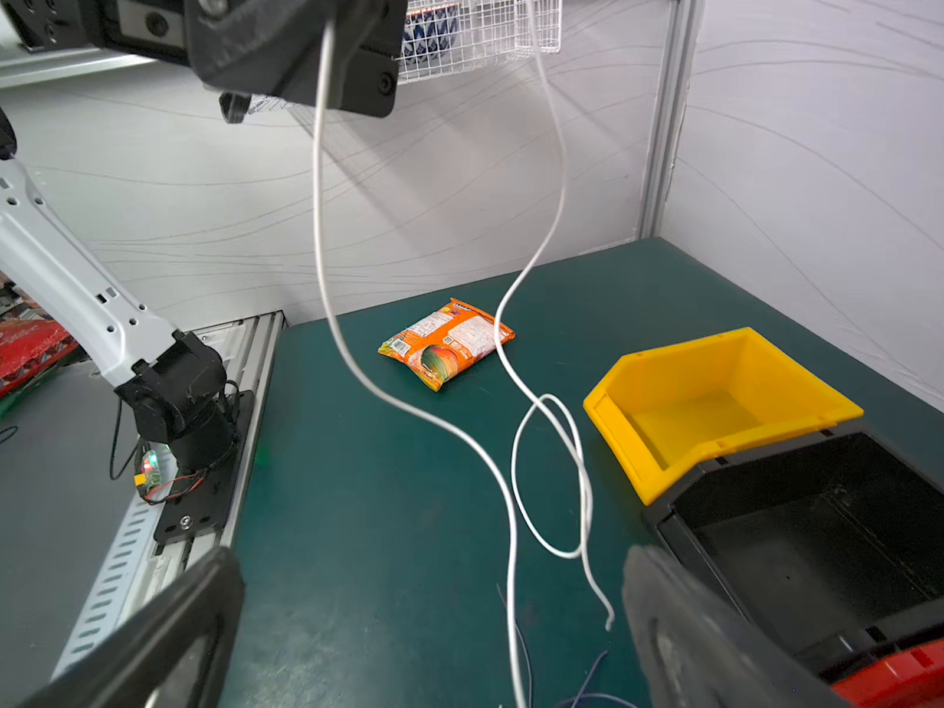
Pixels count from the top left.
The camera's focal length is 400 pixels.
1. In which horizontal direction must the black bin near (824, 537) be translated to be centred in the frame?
left
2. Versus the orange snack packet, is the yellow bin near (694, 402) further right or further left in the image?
right
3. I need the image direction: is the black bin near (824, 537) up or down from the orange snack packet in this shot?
down
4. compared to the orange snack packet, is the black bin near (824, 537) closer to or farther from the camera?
closer
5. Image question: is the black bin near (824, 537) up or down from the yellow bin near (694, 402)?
down
